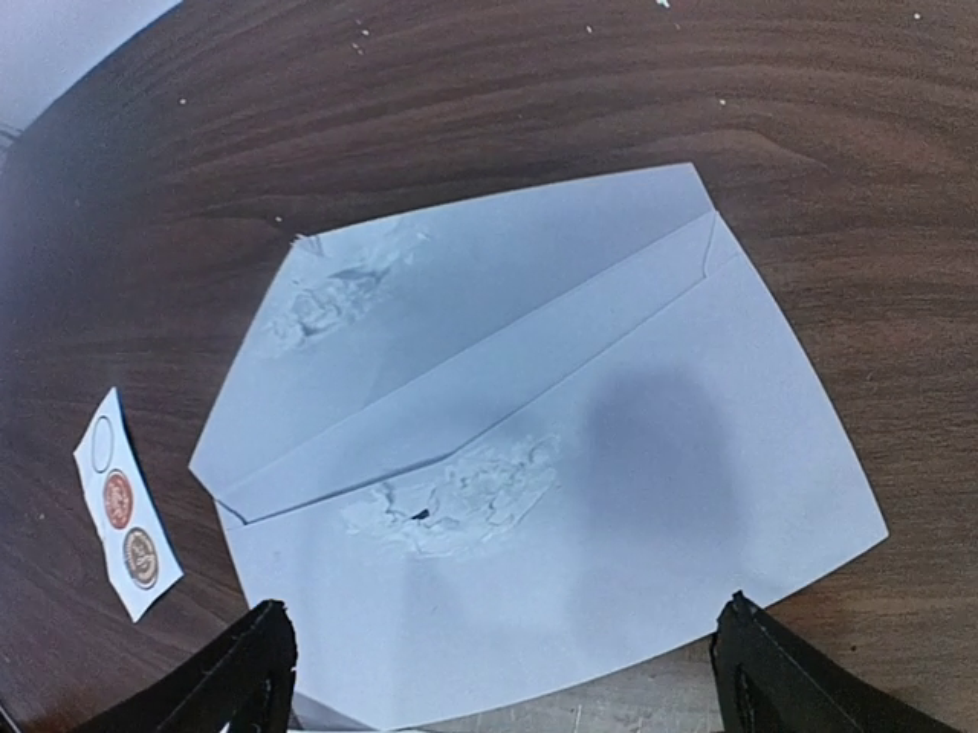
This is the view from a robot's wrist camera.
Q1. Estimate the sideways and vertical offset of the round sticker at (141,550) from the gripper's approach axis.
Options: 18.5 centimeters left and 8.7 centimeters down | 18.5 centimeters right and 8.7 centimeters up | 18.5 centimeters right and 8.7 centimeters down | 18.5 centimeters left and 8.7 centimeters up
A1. 18.5 centimeters left and 8.7 centimeters down

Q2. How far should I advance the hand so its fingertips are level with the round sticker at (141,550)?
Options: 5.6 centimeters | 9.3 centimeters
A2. 9.3 centimeters

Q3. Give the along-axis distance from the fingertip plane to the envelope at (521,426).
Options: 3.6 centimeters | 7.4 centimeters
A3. 7.4 centimeters

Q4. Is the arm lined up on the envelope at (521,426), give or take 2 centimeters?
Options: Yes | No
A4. Yes

